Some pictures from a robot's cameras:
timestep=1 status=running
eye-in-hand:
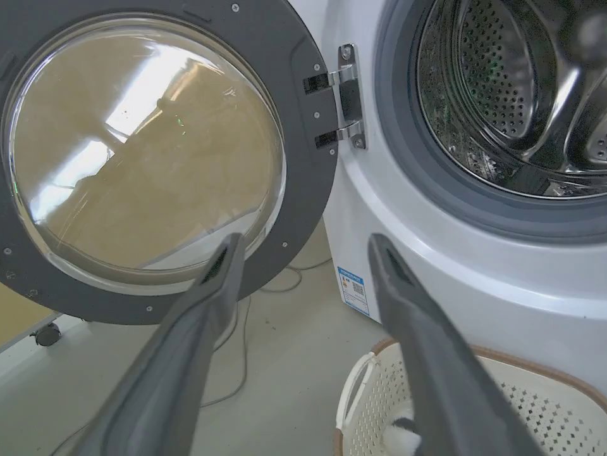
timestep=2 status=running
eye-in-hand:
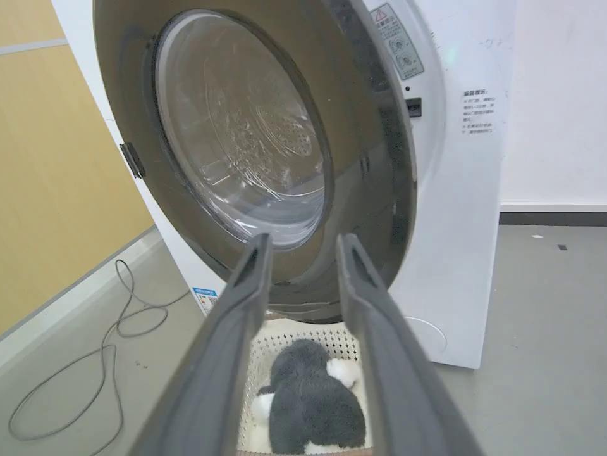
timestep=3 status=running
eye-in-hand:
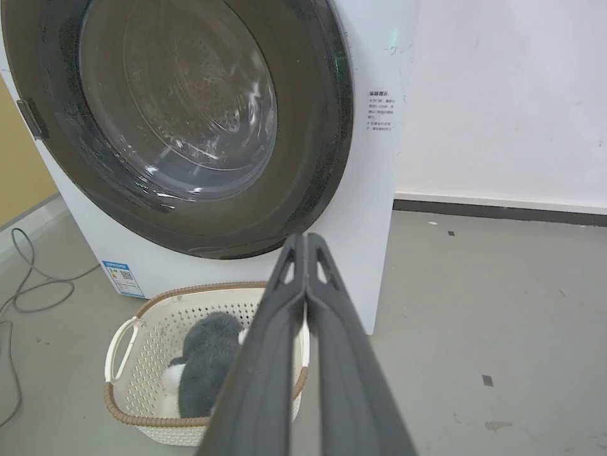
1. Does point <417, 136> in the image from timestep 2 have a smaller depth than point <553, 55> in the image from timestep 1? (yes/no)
yes
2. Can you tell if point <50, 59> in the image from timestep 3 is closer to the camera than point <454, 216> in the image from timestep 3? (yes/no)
yes
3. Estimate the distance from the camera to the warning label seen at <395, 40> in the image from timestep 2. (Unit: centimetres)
33.3 cm
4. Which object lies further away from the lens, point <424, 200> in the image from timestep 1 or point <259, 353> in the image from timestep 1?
point <259, 353> in the image from timestep 1
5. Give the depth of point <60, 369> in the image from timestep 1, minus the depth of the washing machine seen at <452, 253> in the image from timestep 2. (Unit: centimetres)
34.0 cm
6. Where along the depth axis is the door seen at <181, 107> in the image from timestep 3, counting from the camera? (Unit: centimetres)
48.1 cm
